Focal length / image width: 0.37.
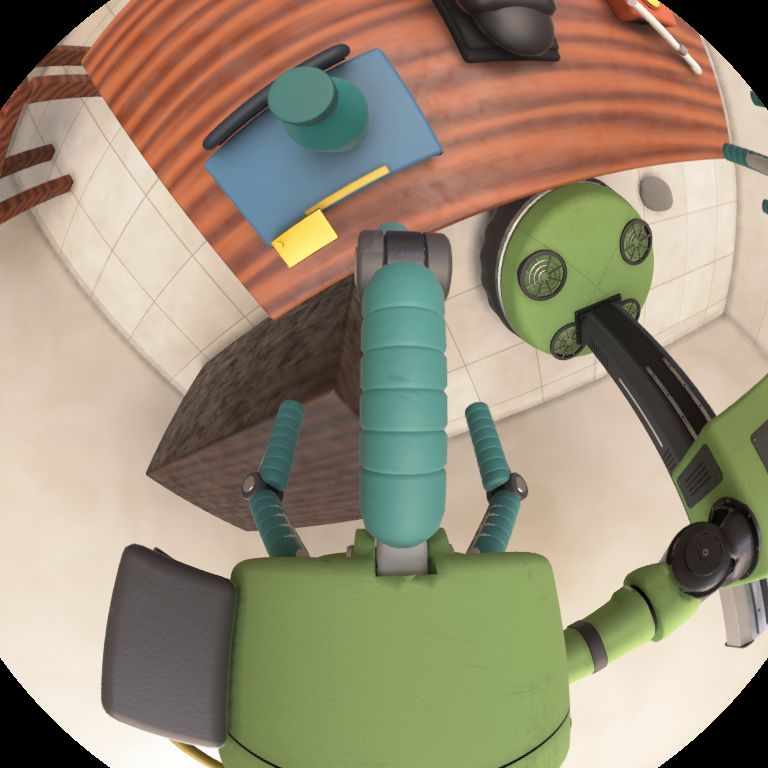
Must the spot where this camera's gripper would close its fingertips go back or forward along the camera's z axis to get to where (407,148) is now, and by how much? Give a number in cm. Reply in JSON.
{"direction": "forward", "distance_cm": 8.4}

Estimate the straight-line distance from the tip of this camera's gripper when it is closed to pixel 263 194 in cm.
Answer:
25.9

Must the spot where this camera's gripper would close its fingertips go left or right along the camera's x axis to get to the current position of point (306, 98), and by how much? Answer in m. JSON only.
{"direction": "left", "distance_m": 0.036}

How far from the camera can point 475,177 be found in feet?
0.928

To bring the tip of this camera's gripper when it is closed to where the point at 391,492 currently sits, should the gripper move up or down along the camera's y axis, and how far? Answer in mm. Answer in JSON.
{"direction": "down", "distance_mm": 24}

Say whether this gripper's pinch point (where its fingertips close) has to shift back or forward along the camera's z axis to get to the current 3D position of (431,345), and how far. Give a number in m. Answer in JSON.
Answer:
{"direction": "back", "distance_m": 0.090}

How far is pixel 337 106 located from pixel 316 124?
0.016 m

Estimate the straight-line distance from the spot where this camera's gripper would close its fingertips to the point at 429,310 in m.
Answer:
0.090

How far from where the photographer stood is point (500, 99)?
7.94 inches

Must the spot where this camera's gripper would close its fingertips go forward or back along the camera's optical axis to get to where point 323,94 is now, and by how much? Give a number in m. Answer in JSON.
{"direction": "back", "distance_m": 0.053}

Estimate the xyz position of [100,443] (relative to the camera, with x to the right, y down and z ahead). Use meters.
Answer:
(-1.111, 0.233, 0.699)

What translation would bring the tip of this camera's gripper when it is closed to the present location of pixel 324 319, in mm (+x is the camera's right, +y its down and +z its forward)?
(-131, -132, 469)

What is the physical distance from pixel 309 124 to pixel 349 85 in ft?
0.200

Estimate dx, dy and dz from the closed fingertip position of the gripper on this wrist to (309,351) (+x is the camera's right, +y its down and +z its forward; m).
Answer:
(-0.143, -0.053, 0.396)

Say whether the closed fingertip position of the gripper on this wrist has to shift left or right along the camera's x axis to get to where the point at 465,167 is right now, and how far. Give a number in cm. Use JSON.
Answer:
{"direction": "right", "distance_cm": 10.1}

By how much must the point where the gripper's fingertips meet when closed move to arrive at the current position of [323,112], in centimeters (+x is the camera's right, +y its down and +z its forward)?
(-2.9, -11.4, -4.6)

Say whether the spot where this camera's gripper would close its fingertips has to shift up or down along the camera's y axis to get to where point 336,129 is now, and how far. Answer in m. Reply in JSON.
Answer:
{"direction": "up", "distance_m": 0.145}

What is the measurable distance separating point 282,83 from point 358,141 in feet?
0.422

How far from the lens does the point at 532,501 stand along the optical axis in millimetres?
976

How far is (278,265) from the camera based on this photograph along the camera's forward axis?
1.200ft
